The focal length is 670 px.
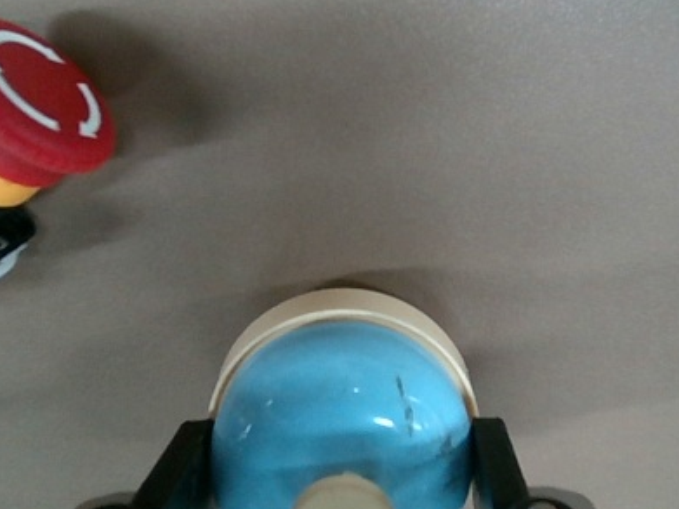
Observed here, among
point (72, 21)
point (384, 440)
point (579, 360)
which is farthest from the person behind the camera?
point (579, 360)

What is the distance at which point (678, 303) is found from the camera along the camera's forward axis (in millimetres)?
170

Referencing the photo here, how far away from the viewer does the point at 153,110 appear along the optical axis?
6.25 inches

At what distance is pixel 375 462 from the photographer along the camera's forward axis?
131 millimetres

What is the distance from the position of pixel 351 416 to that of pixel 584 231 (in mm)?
76

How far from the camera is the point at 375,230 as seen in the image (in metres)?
0.17

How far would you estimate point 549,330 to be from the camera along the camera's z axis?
0.17m

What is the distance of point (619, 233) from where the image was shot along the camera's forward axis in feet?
0.54

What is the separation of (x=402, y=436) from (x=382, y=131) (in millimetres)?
69

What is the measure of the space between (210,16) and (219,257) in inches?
2.30

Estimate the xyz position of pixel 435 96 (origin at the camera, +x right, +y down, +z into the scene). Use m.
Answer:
(0.022, -0.037, 0.154)

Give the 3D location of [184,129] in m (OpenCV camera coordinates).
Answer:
(-0.036, -0.030, 0.160)

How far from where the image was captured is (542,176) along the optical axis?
15.9cm

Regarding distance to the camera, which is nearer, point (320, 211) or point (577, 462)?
point (320, 211)

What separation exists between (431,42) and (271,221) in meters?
0.06

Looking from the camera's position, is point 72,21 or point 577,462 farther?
point 577,462

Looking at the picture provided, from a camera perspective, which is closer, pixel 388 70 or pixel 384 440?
pixel 384 440

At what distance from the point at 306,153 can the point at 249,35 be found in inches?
1.18

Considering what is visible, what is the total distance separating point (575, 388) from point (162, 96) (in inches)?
5.13

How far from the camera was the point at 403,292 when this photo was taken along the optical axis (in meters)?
0.17

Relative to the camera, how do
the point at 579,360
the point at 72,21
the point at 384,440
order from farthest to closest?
the point at 579,360
the point at 72,21
the point at 384,440

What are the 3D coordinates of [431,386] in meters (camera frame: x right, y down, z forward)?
(0.019, 0.027, 0.138)

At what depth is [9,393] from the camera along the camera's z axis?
7.46 inches
